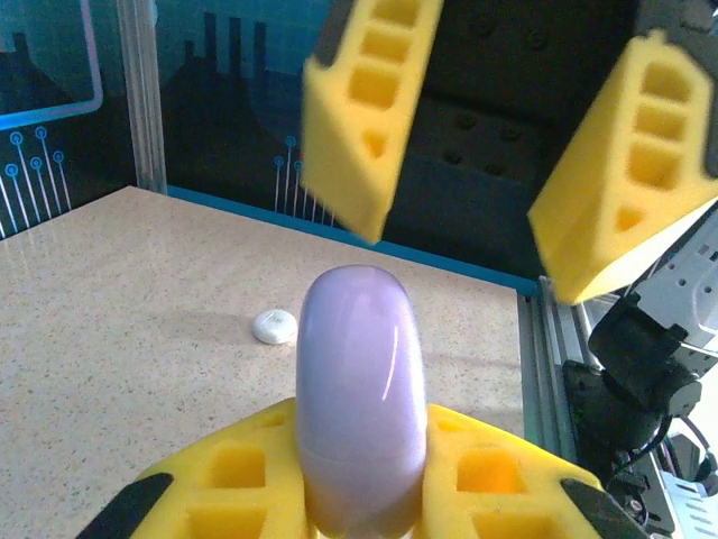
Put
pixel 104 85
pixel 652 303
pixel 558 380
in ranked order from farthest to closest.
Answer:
1. pixel 104 85
2. pixel 558 380
3. pixel 652 303

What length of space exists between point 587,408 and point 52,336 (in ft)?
1.846

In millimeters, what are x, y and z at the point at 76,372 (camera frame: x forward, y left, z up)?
(422, 275, -101)

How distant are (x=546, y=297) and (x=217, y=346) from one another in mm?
486

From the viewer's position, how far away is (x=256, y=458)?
0.068m

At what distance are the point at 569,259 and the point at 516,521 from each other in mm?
61

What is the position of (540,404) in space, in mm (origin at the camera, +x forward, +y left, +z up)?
(487, -203, -152)

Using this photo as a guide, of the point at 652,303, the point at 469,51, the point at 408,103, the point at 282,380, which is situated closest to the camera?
the point at 408,103

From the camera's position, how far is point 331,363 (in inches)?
2.42

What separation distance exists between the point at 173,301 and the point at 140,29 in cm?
47.1

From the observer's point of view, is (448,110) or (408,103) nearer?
(408,103)

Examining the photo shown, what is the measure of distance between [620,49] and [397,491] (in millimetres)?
113

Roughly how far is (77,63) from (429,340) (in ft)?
2.122

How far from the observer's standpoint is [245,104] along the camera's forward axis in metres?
0.731

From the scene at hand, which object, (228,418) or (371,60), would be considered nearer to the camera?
(371,60)

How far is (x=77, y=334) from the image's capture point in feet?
1.526

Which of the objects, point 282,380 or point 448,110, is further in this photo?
point 282,380

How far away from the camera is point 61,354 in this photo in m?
0.438

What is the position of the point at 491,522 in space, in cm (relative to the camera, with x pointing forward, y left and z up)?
(5.4, -1.7, -3.2)

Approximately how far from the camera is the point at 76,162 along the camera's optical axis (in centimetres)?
68.0

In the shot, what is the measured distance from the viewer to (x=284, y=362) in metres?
0.476

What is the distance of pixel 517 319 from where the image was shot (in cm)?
60.8

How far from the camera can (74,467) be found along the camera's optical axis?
0.342 meters
